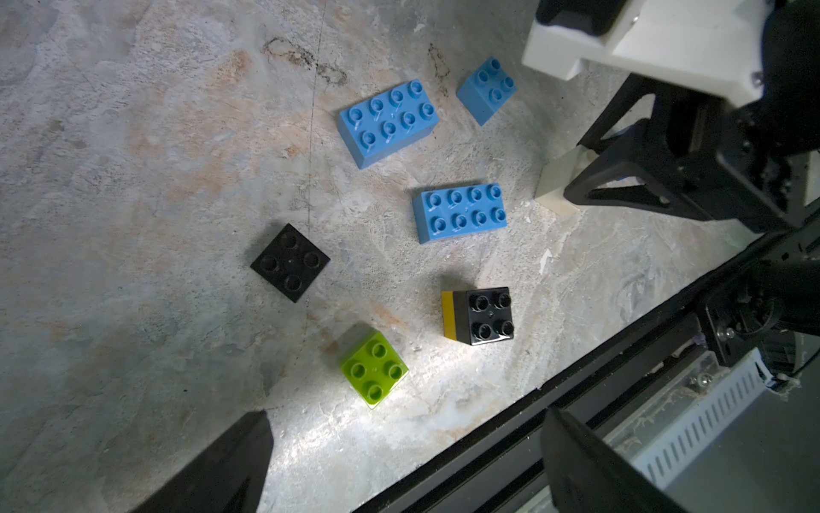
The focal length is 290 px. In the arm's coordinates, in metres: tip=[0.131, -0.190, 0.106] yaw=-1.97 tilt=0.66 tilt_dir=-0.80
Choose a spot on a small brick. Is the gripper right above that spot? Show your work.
Small brick: pixel (374, 370)
Where the gripper would land: (366, 370)
Gap right in the image ≈ 0.005 m
Gap up in the image ≈ -0.001 m
Image right, in the arm's axes = (cos(yaw), sin(yaw)) = (cos(-1.97), sin(-1.97)) = (-0.389, -0.921)
Image up, in the arm's axes = (-sin(yaw), cos(yaw)) = (0.921, -0.389)
Move = gap right * image right + gap up * image up = 0.005 * (-0.389, -0.921) + (-0.001) * (0.921, -0.389) = (-0.003, -0.004) m
Goal = tip + move = (0.131, -0.190) + (-0.003, -0.004) = (0.128, -0.194) m
Distance to move = sqrt((-0.003)^2 + (-0.004)^2) = 0.005 m
Lined up (within 0.02 m)? 0.005 < 0.02, so yes
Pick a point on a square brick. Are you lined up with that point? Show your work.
Square brick: pixel (486, 91)
Where the gripper would land: (366, 370)
Gap right in the image ≈ 0.090 m
Gap up in the image ≈ 0.186 m
Image right, in the arm's axes = (cos(yaw), sin(yaw)) = (cos(-1.97), sin(-1.97)) = (-0.389, -0.921)
Image up, in the arm's axes = (-sin(yaw), cos(yaw)) = (0.921, -0.389)
Move = gap right * image right + gap up * image up = 0.090 * (-0.389, -0.921) + 0.186 * (0.921, -0.389) = (0.136, -0.155) m
Goal = tip + move = (0.131, -0.190) + (0.136, -0.155) = (0.267, -0.345) m
Distance to move = sqrt(0.136^2 + (-0.155)^2) = 0.206 m
Lined up (within 0.02 m)? 0.206 >= 0.02, so no
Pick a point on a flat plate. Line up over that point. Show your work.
Flat plate: pixel (291, 263)
Where the gripper would land: (366, 370)
Gap right in the image ≈ -0.045 m
Gap up in the image ≈ 0.058 m
Image right, in the arm's axes = (cos(yaw), sin(yaw)) = (cos(-1.97), sin(-1.97)) = (-0.389, -0.921)
Image up, in the arm's axes = (-sin(yaw), cos(yaw)) = (0.921, -0.389)
Move = gap right * image right + gap up * image up = -0.045 * (-0.389, -0.921) + 0.058 * (0.921, -0.389) = (0.071, 0.019) m
Goal = tip + move = (0.131, -0.190) + (0.071, 0.019) = (0.202, -0.171) m
Distance to move = sqrt(0.071^2 + 0.019^2) = 0.073 m
Lined up before the move (within 0.02 m)? 0.073 >= 0.02, so no
